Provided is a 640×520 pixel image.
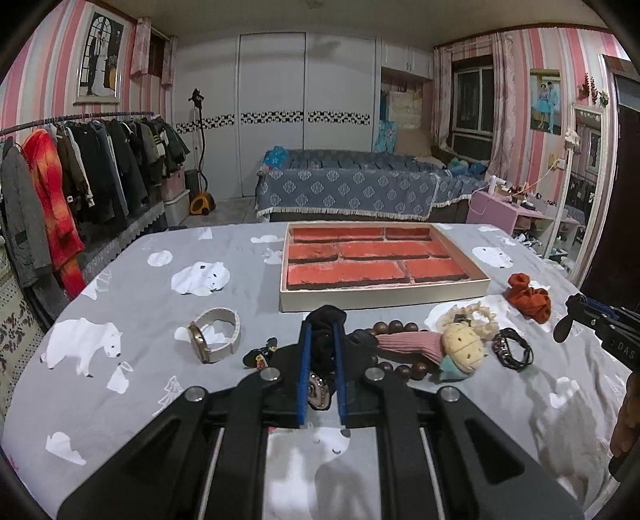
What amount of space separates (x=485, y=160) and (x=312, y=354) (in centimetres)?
332.9

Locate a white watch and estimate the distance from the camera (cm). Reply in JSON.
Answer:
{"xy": [218, 334], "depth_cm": 28.1}

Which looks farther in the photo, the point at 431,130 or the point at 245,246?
the point at 431,130

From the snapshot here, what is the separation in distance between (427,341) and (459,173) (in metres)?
2.431

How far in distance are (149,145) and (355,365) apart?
2.303 m

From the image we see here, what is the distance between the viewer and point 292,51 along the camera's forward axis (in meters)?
2.453

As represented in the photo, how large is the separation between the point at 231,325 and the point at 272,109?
3.442m

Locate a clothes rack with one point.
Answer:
(60, 200)

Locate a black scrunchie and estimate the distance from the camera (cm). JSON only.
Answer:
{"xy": [323, 320], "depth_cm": 12.5}

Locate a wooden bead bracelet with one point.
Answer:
(394,328)

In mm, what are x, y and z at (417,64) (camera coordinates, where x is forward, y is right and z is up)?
(2635, 1487, 3039)

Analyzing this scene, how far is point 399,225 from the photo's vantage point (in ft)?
1.746

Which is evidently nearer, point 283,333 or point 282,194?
point 283,333

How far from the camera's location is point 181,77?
2334mm

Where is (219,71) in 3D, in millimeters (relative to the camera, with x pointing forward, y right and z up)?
(2435, -1395, 2652)

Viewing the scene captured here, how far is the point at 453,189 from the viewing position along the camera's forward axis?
5.543 feet

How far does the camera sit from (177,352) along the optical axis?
24.8 centimetres

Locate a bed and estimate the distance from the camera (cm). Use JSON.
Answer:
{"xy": [360, 192], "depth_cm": 160.6}

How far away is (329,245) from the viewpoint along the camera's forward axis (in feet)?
1.629

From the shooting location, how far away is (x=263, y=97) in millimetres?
2773

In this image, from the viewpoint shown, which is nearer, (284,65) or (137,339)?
(137,339)

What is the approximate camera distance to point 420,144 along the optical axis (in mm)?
3276
